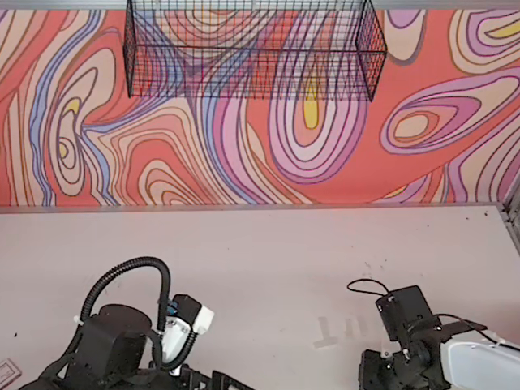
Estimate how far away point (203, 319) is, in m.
0.701
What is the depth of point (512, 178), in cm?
122.5
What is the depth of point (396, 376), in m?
0.812
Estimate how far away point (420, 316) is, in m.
0.778
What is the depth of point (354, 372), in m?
0.987
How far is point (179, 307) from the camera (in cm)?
69.1
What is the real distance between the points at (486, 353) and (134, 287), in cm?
37.4
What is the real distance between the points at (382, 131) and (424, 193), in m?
0.201
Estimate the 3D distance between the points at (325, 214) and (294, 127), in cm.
20.4
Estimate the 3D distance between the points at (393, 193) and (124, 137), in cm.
57.3
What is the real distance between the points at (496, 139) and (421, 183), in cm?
16.1
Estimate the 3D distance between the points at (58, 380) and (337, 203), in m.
0.810
